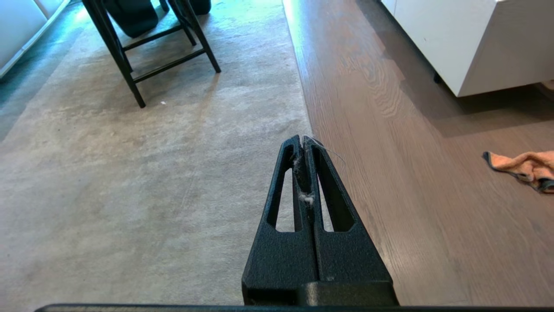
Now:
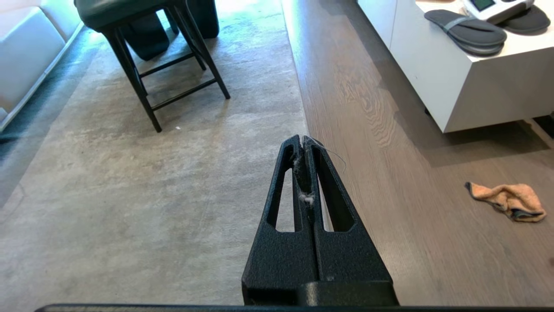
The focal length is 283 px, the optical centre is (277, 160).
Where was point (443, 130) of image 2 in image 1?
[457, 94]
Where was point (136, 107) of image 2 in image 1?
[120, 83]
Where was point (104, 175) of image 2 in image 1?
[80, 153]
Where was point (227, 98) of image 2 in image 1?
[218, 72]
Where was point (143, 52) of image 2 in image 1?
[130, 29]
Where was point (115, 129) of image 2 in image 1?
[96, 105]
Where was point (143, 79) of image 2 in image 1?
[128, 54]
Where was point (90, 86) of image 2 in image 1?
[72, 64]
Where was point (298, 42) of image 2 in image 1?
[295, 16]
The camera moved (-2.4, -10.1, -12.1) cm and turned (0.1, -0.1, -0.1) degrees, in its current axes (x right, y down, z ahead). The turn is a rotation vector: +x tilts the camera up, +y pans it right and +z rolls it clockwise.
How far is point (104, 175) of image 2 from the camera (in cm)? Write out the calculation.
Match in image 1: (80, 153)
Lens distortion: small
Without the rotation = (80, 153) rotated by (-0.1, 0.1, 0.1) degrees = (81, 153)
Parallax in x = 81 - 104 = -23 px
Pixels from centre = 81 - 277 = -196 px
Depth = (focal length · move right - pixels from centre · move ahead) / parallax = (283 · (-2.4) - (-196) · (-12.1)) / (-23) = (-679.2 - 2371.6) / (-23) = -3050.8 / (-23) = 132.6 cm
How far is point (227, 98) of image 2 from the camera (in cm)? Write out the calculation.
Match in image 1: (218, 72)
Lens distortion: small
Without the rotation = (218, 72) rotated by (-0.1, 0.1, 0.1) degrees = (219, 72)
Parallax in y = 72 - 98 = -26 px
Pixels from centre = 72 - 160 = -88 px
Depth = (focal length · move down - pixels from centre · move ahead) / parallax = (283 · (-10.1) - (-88) · (-12.1)) / (-26) = (-2858.3 - 1064.8) / (-26) = -3923.1 / (-26) = 150.9 cm
